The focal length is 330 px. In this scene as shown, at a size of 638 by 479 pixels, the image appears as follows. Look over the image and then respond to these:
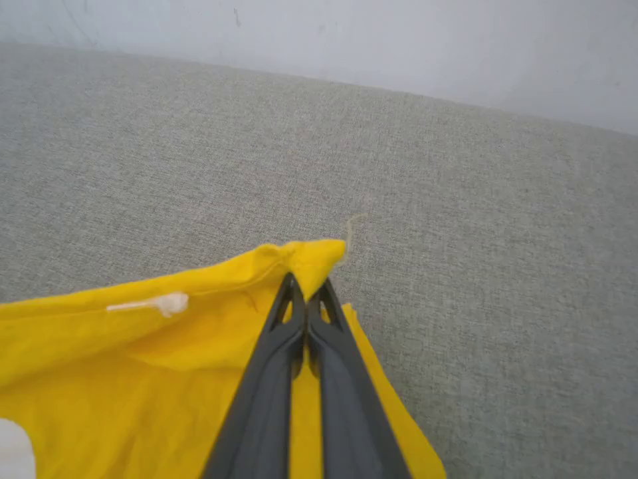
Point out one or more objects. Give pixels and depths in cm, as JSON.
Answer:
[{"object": "garment", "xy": [83, 359], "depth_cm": 13.9}]

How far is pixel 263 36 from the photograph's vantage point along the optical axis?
406mm

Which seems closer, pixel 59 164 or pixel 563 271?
pixel 563 271

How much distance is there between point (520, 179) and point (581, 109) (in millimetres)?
251

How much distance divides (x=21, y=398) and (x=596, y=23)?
1.686 ft

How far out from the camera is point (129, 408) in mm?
127

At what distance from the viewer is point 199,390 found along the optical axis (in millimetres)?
134

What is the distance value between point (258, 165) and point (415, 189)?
0.104 meters

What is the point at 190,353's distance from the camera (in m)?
0.138

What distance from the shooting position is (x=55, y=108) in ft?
0.819

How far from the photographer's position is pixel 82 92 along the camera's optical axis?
26.7 centimetres

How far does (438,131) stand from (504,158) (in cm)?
5.2

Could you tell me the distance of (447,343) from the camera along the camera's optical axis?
0.156m

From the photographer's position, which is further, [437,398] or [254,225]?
[254,225]

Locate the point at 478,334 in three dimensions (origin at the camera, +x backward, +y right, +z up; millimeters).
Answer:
(-160, 76, -46)

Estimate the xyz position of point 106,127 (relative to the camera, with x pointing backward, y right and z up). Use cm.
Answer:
(-23.5, -15.9, 8.3)

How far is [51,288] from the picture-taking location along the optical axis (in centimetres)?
15.8

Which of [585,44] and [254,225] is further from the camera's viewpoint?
[585,44]
